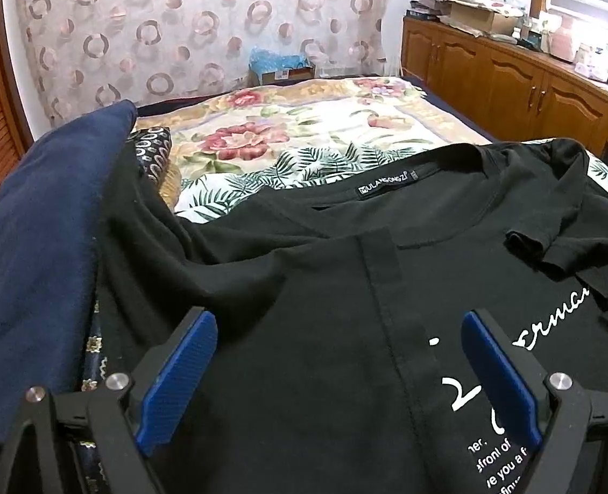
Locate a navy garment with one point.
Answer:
[25, 272]

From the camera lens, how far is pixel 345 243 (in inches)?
8.70

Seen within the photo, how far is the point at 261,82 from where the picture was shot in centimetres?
160.7

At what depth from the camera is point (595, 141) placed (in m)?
0.860

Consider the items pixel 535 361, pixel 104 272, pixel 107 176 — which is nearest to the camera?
pixel 535 361

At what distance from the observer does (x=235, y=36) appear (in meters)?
1.564

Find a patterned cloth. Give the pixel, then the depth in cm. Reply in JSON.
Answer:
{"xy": [154, 148], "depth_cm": 25.2}

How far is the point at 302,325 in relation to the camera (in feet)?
0.610

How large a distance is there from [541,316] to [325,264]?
0.494 feet

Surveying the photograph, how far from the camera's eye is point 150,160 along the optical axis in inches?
9.16

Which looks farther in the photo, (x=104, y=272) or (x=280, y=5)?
(x=280, y=5)

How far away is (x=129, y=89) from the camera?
154.3 centimetres

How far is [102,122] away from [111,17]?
5.785ft

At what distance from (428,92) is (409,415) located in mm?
1396

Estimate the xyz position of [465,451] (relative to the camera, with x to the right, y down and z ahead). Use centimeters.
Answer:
(7.5, 10.2, 12.5)

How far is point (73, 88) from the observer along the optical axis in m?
1.392

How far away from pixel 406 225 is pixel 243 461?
0.191 metres

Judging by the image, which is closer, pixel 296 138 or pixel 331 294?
pixel 331 294

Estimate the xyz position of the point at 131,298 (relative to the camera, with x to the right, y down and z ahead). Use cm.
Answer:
(-7.6, 2.3, 12.9)

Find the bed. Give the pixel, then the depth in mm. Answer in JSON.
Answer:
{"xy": [332, 132], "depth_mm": 952}
